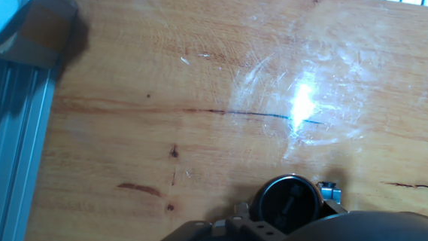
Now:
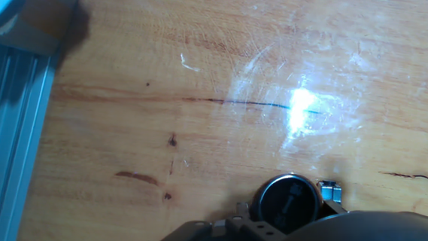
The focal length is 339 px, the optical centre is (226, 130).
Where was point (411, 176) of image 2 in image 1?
[413, 186]
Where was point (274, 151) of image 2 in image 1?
[276, 161]
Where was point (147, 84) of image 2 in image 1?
[148, 96]
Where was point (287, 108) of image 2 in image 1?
[288, 118]
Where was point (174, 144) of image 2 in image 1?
[175, 155]
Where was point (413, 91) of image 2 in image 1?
[414, 101]
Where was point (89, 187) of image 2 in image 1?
[91, 199]
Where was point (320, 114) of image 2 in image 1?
[321, 125]
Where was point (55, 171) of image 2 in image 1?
[57, 183]
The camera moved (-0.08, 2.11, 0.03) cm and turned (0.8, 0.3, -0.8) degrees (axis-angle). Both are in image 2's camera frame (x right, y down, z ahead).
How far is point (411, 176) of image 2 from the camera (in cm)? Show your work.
Match in image 1: (413, 186)
Lens distortion: small
Without the rotation = (413, 186) rotated by (-0.8, -0.3, 0.8) degrees = (410, 193)
Disparity in y = 193 - 176 = 17 px
Pixels from centre = 193 - 130 = 63 px
Depth = (focal length * move down - pixels from centre * move ahead) / disparity = (339 * 2.11 - 63 * 0.03) / 17 = (715.29 - 1.89) / 17 = 713.4 / 17 = 42.0 cm
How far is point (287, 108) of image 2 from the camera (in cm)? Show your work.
Match in image 1: (288, 118)
Lens distortion: small
Without the rotation = (288, 118) rotated by (-0.8, -0.3, 0.8) degrees = (286, 124)
Disparity in y = 124 - 108 = 16 px
Pixels from centre = 124 - 130 = -6 px
Depth = (focal length * move down - pixels from centre * move ahead) / disparity = (339 * 2.11 - (-6) * 0.03) / 16 = (715.29 - (-0.18)) / 16 = 715.47 / 16 = 44.7 cm
